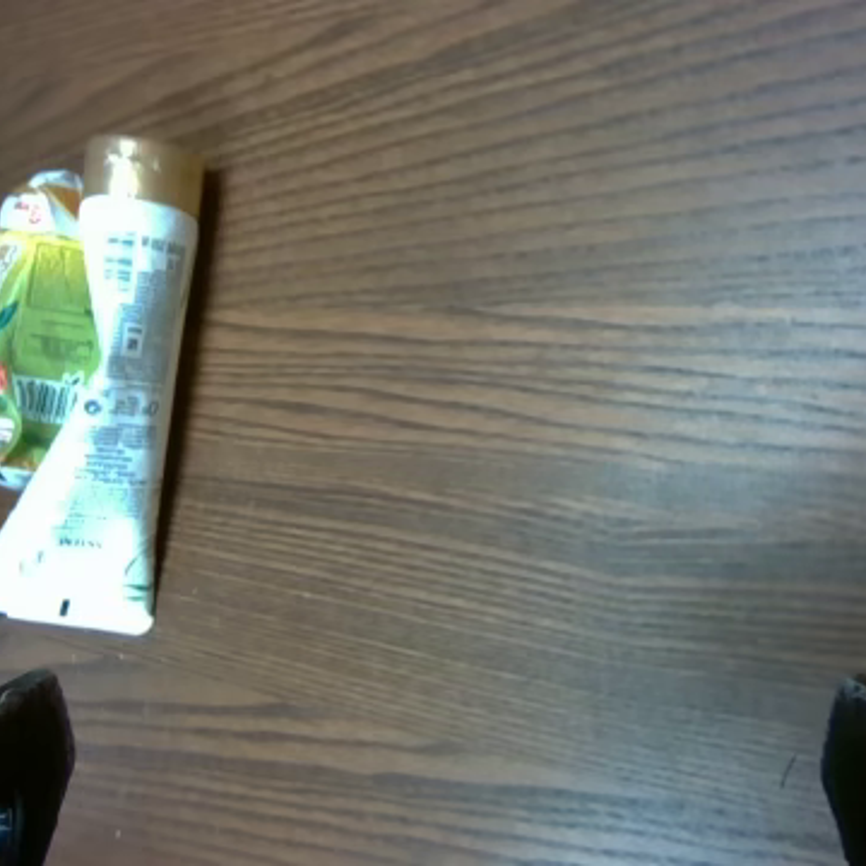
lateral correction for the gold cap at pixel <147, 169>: left
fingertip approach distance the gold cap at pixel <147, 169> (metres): 0.254
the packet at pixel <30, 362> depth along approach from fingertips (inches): 9.9
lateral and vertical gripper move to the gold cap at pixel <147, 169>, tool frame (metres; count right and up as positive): (-0.120, 0.037)
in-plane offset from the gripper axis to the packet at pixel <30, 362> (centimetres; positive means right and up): (-18.4, -4.4)
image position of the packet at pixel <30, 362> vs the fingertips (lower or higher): higher
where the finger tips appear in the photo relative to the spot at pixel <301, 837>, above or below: above
